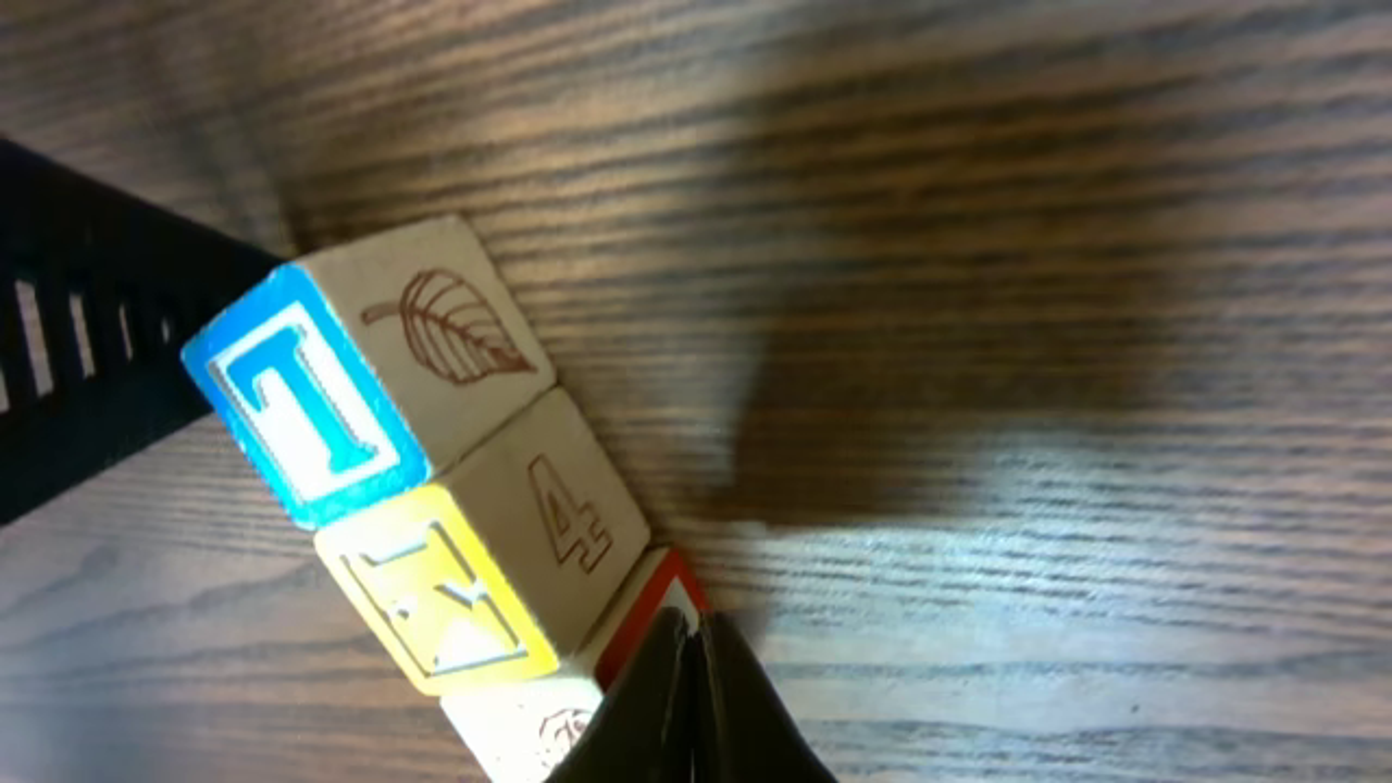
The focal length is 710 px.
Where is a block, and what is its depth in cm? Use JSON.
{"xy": [370, 362], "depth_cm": 8.3}
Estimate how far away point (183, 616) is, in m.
0.184
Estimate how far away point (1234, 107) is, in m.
0.070
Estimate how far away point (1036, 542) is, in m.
0.095
